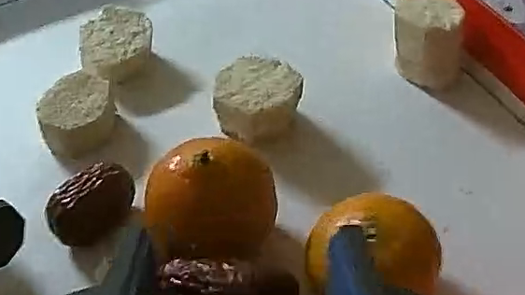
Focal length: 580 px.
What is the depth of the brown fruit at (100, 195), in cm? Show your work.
True span ≈ 2.8 cm
Edge pixels: (54, 233), (128, 173)
Apparent span = sqrt((128 - 54)^2 + (233 - 173)^2) = 95 px
Depth = focal length * true span / apparent span = 580 * 2.8 / 95 = 17.1 cm
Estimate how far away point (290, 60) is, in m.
0.220
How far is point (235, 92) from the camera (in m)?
0.181
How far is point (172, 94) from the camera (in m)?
0.209
